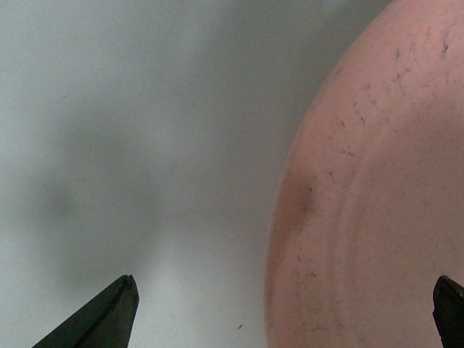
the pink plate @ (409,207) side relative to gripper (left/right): Right
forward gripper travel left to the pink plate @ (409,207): 4 centimeters
